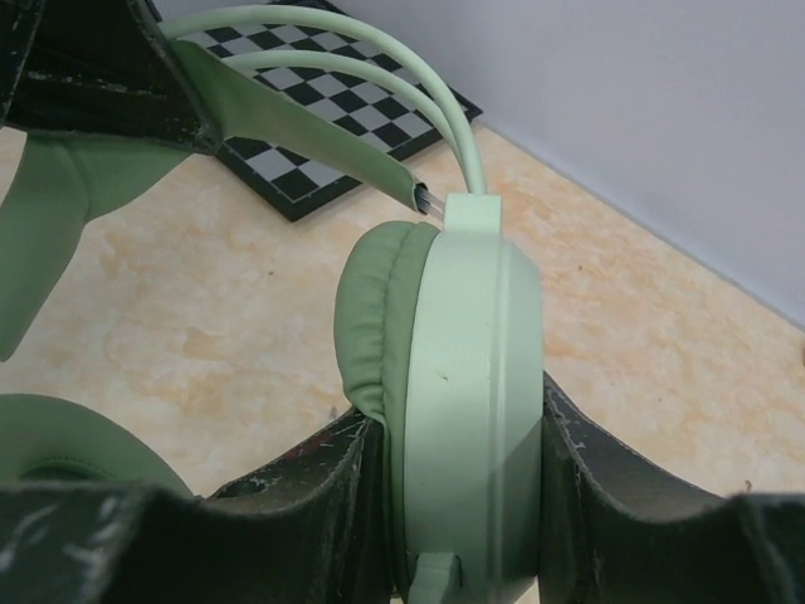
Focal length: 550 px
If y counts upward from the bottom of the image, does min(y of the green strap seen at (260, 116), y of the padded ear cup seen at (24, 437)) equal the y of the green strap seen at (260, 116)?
No
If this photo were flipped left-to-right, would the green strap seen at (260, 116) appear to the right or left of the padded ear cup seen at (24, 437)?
Left
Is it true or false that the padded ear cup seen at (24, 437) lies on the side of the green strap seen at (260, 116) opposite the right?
True
